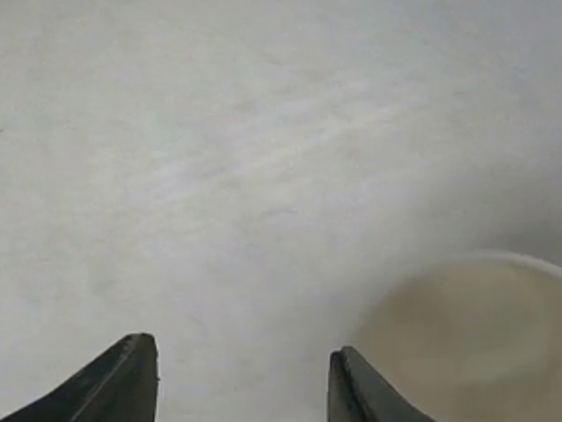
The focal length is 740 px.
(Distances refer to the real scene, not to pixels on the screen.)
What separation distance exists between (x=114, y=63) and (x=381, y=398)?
0.235 meters

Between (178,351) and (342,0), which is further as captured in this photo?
(178,351)

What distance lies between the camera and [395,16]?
28.4 cm

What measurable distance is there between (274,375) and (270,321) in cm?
2.3

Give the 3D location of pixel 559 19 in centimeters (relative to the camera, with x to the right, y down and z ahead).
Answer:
(9.9, -6.8, 27.2)

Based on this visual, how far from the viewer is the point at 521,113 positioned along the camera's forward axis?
0.907ft

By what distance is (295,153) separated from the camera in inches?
11.63

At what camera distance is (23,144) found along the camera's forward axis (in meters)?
0.320

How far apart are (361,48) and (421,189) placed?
0.058 meters

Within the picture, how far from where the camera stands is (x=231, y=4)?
297 mm

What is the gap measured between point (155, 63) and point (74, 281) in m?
0.100

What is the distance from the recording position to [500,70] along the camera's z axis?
27.7cm

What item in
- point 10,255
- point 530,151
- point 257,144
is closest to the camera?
point 530,151

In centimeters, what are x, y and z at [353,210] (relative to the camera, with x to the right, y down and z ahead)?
(2.8, 0.0, 29.2)

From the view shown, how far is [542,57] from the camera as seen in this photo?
274mm

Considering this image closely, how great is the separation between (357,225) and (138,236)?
92 millimetres

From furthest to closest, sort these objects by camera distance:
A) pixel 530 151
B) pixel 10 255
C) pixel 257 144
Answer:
pixel 10 255, pixel 257 144, pixel 530 151

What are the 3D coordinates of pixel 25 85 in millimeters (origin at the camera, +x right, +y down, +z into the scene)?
(-109, -53, 318)

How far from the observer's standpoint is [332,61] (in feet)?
0.951

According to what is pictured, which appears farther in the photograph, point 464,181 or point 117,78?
point 117,78

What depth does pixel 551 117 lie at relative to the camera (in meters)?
0.274

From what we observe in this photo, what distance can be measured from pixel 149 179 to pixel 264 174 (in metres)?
0.049

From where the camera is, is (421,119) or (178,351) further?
(178,351)
